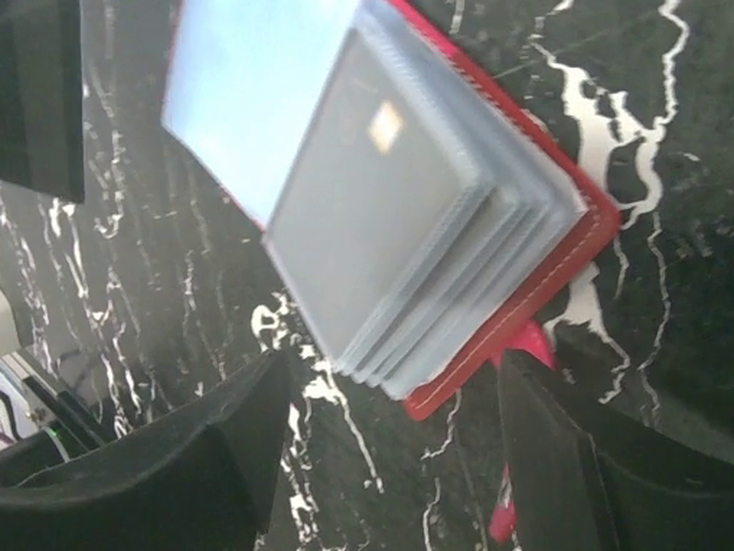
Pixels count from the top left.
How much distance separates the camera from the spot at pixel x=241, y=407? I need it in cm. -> 10.5 centimeters.
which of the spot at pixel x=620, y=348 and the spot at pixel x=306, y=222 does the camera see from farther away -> The spot at pixel x=306, y=222.
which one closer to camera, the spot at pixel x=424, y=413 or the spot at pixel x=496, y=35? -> The spot at pixel x=496, y=35.
